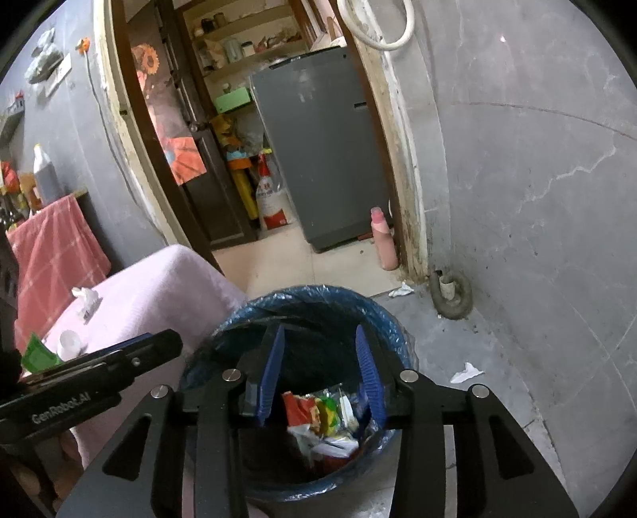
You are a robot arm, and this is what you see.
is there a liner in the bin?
yes, a dark plastic one
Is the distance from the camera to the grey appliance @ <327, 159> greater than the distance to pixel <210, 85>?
nope
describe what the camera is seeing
A gripper is held over a lined trash bin with some wrappers in it, next to a pink cloth-covered surface, with a doorway behind showing a grey fridge and shelves.
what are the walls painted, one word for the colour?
grey
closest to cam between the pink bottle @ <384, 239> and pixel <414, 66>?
pixel <414, 66>
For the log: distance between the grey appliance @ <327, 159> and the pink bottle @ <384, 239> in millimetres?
about 389 mm
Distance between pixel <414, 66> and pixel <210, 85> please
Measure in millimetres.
about 1570 mm
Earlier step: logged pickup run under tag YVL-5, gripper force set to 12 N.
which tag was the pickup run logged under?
The pickup run was logged under YVL-5.
